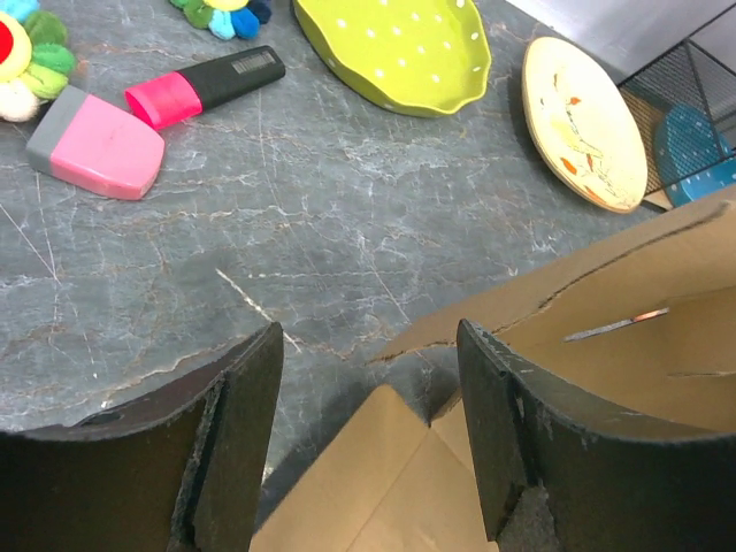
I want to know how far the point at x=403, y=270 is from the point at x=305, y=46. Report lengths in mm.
About 182 mm, straight-line.

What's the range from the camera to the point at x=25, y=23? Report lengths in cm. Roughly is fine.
About 22 cm from the camera.

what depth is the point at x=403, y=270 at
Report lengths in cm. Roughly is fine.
Close to 32 cm.

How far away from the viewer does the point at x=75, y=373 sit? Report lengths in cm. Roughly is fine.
That's 21 cm.

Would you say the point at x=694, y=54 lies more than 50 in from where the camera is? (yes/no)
No

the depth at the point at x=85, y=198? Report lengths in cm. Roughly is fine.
I'd estimate 23 cm.

